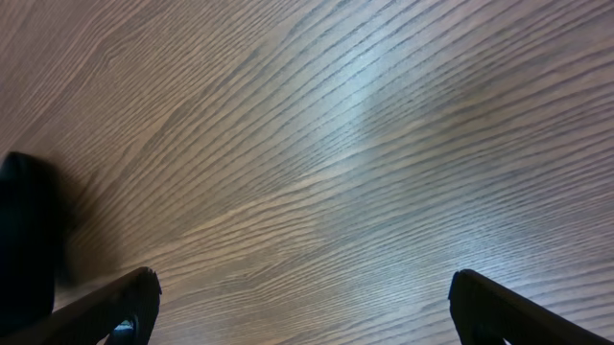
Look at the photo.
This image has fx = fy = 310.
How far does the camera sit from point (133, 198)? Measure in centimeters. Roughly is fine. 38 centimetres
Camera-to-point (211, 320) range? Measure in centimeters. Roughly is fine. 40 centimetres
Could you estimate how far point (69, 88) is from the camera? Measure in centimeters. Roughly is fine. 36 centimetres
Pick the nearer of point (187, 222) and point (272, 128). point (272, 128)
